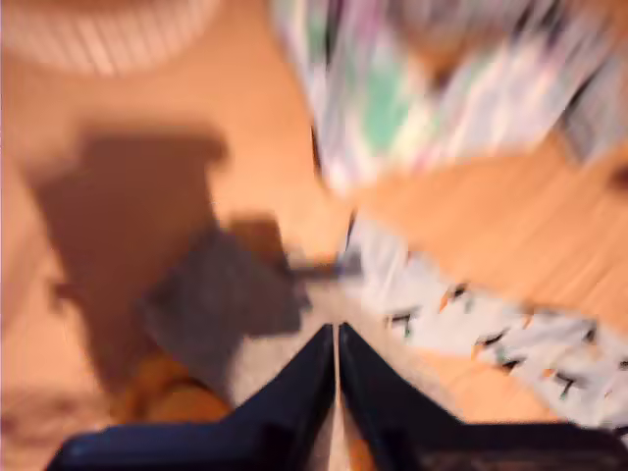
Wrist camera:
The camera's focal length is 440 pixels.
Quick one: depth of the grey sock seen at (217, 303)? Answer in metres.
approximately 0.255 m

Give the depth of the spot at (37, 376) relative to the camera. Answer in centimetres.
approximately 25.1 cm

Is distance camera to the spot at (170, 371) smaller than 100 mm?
no

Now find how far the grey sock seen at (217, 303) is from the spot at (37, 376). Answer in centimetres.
approximately 10.8 cm

